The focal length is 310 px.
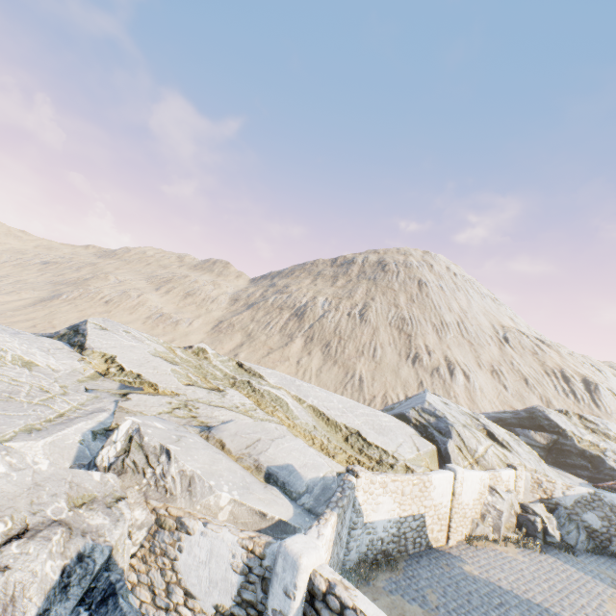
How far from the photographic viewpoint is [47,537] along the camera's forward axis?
4.93 metres

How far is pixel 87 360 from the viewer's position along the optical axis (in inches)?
512

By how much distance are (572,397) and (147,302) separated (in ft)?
279

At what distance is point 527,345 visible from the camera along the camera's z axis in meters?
63.9

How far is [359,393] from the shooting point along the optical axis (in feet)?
152

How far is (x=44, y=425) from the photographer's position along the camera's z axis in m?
8.64

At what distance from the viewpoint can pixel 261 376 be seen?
17688 mm

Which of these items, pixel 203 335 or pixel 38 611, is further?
pixel 203 335

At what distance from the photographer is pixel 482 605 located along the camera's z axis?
10234 millimetres

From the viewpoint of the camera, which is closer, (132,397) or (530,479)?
(132,397)

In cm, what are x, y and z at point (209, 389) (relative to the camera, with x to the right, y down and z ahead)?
(-463, 382, 1446)

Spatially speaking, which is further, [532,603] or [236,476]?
[532,603]

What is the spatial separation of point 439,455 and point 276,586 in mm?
16577

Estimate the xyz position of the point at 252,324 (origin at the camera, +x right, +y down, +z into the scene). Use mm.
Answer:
(-11904, 3623, 66250)

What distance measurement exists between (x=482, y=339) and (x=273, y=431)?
63824 mm

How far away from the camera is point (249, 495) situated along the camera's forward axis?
310 inches

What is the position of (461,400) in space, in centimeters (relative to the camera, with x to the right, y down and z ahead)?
(2287, 1383, 4588)

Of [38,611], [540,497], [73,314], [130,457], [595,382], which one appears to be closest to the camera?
[38,611]

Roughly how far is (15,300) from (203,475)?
86793 millimetres

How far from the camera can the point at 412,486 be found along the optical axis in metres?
12.7

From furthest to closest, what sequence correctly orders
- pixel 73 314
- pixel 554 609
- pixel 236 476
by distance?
pixel 73 314 > pixel 554 609 > pixel 236 476

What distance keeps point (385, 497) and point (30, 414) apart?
1203 centimetres

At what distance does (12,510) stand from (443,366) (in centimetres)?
5491
